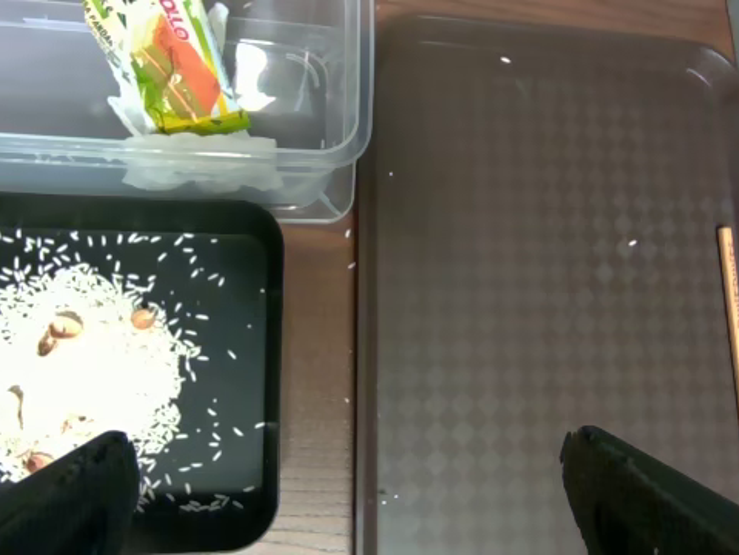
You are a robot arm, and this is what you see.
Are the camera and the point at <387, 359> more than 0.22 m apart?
yes
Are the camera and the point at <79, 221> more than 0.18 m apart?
yes
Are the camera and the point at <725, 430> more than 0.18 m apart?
yes
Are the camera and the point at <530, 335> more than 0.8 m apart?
no
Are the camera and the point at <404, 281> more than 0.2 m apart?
yes
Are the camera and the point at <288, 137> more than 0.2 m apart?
yes
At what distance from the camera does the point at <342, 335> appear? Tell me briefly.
Looks like 0.319 m.
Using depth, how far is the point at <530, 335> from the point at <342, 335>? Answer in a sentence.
That's roughly 0.126 m.
